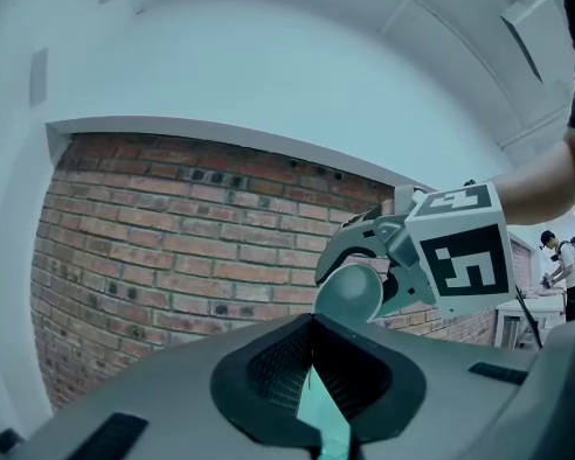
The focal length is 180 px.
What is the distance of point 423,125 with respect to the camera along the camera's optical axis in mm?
701

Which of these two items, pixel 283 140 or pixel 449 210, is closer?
pixel 449 210

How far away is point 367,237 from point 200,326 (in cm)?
54.3

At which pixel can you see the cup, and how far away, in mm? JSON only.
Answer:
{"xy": [347, 292], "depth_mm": 175}

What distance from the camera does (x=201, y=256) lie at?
0.519 m

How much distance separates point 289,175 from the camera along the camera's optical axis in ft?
2.063

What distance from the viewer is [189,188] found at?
548 millimetres

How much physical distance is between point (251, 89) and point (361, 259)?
0.722 metres

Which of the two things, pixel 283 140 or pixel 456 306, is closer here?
pixel 456 306

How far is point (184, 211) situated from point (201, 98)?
1.179 ft

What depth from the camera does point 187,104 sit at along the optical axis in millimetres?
448

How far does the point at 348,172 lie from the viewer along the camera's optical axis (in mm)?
687

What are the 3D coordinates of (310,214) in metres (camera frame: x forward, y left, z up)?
(0.616, -0.079, 0.056)

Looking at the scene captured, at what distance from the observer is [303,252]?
58.3cm

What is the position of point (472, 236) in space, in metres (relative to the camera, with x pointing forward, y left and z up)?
(0.070, -0.106, -0.004)

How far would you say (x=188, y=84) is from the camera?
46.1 centimetres

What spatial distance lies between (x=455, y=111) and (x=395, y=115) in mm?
969

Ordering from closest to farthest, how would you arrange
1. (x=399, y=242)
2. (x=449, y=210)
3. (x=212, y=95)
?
(x=449, y=210) → (x=399, y=242) → (x=212, y=95)
